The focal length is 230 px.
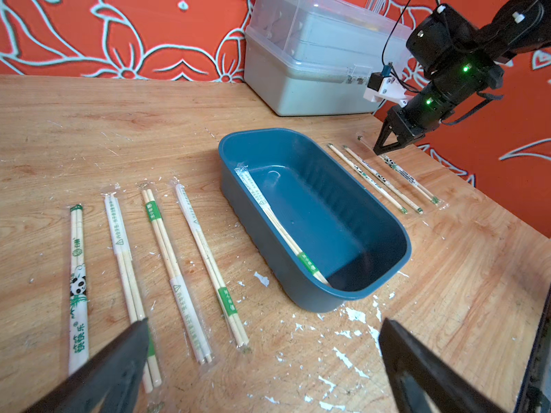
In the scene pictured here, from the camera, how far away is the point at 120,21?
0.398 meters

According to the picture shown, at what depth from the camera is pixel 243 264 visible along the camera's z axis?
0.259m

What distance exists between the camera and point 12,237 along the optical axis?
0.660ft

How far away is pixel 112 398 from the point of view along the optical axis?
0.259 feet

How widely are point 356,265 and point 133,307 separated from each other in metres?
0.253

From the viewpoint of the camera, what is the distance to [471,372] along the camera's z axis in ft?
0.862

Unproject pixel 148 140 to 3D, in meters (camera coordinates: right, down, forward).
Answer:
(-0.197, -0.096, 0.344)

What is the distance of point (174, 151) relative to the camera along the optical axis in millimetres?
344

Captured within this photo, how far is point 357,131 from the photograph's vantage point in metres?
0.594

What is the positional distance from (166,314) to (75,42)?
1.567 ft

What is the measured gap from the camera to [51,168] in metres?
0.260

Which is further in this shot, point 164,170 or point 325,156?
point 325,156

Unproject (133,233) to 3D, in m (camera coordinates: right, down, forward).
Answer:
(-0.154, 0.027, 0.241)

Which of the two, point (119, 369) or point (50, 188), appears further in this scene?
point (50, 188)

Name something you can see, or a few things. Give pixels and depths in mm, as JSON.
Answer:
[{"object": "storage box", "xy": [339, 215], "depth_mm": 345}]

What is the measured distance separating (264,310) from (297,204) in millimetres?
157

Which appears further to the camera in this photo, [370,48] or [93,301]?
[370,48]

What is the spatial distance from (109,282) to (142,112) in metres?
0.297
